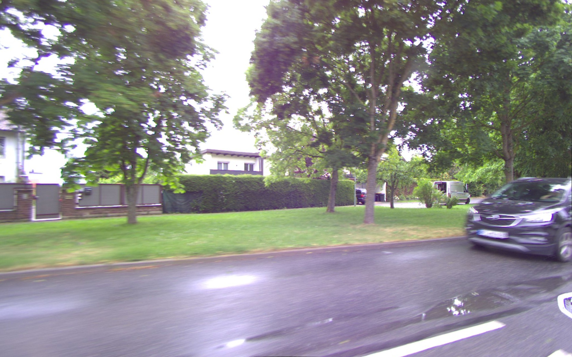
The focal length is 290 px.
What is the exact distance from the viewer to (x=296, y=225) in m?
9.49

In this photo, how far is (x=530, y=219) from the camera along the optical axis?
6134 millimetres

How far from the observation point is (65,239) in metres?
7.44

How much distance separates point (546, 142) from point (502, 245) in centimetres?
1543

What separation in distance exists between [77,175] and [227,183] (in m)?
9.81

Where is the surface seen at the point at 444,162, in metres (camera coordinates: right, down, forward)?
(8.56, -0.94, 16.06)

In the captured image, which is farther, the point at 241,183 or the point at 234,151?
the point at 234,151

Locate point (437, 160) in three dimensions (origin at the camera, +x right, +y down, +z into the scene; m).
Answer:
(8.26, -1.06, 16.27)

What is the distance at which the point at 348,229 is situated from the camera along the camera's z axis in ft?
28.3

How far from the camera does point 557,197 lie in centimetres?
658

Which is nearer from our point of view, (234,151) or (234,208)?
(234,208)

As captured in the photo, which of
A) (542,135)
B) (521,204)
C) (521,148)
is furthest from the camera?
(521,148)

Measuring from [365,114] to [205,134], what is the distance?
7.44 metres

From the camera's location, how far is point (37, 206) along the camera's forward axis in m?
15.2

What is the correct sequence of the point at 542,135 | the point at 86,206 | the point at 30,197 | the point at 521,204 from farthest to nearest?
1. the point at 542,135
2. the point at 86,206
3. the point at 30,197
4. the point at 521,204

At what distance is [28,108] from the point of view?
769 centimetres

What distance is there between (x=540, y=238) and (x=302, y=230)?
5340mm

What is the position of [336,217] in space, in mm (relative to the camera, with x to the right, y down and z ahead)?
(2144, 1566, 12963)

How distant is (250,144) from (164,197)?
6597mm

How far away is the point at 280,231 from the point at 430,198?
19328 mm

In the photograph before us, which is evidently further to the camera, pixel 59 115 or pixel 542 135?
pixel 542 135

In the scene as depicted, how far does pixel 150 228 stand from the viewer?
32.1 feet

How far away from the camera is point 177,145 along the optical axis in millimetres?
14212
